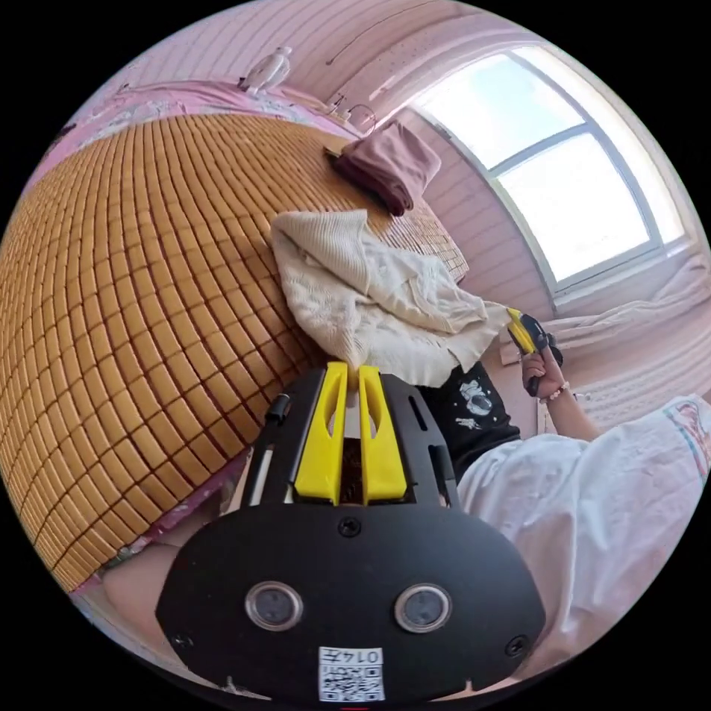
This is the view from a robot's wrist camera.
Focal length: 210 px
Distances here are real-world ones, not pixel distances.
Compute the norm of the vector from pixel <207, 225> to pixel <241, 415>. Tell me briefly.
I'd say 24.9 cm.
is pixel <512, 237> further away than 70 cm from cam
Answer yes or no.
Yes
Give the depth of pixel <411, 224> relative to the camera. Tell me briefly.
60.7 cm from the camera.
Which object has the greater depth, pixel <383, 471> or pixel <241, 415>? Tell me briefly.
My answer is pixel <241, 415>.
Quick check: how far is pixel <512, 237> from pixel <219, 382>? Tell me briefly.
Around 165.1 cm.
